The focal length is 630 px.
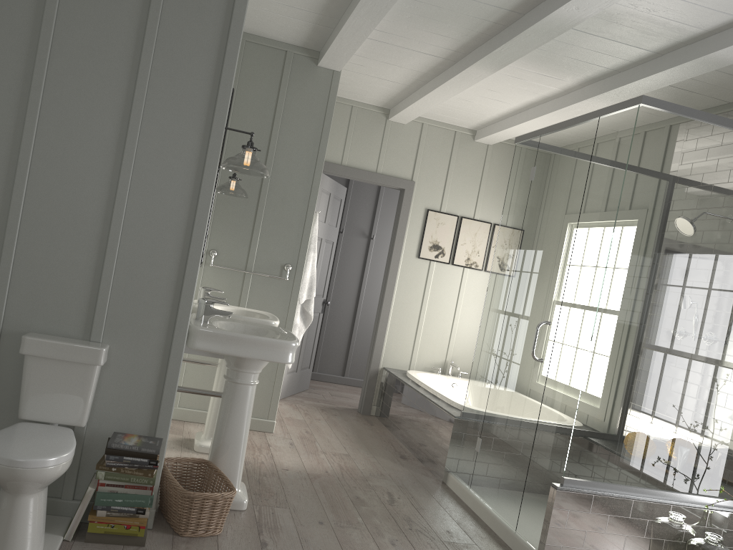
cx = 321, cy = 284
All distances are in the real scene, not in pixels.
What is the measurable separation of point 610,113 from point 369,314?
4.24 metres

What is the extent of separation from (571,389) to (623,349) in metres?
0.31

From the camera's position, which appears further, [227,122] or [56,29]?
[227,122]

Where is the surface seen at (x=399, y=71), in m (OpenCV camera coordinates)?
(0.57, -1.56, 4.65)

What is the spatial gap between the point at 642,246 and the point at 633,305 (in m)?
0.29

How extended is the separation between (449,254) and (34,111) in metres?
4.10

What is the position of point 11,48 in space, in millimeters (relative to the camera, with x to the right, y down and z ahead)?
(-1257, -958, 2564)

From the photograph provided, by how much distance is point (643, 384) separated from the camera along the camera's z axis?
3110mm

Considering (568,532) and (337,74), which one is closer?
(568,532)

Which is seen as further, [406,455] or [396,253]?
[396,253]

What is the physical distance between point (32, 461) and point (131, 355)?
2.11 feet

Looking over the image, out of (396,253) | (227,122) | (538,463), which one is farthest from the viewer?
(396,253)

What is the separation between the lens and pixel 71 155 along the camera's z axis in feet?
8.64

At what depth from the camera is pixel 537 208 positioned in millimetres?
3766

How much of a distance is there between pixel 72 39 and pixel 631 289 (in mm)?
2767

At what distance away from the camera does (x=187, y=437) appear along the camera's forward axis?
4.17 m

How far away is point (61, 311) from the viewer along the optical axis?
8.75ft

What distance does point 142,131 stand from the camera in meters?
2.68

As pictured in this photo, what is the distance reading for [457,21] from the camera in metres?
3.57

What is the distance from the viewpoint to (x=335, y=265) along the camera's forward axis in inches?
277

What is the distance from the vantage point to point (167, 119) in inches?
106

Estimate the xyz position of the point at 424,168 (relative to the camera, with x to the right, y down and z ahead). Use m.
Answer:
(0.95, -1.07, 5.82)

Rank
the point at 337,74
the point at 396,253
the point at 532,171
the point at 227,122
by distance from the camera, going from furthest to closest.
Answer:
the point at 396,253 → the point at 337,74 → the point at 532,171 → the point at 227,122
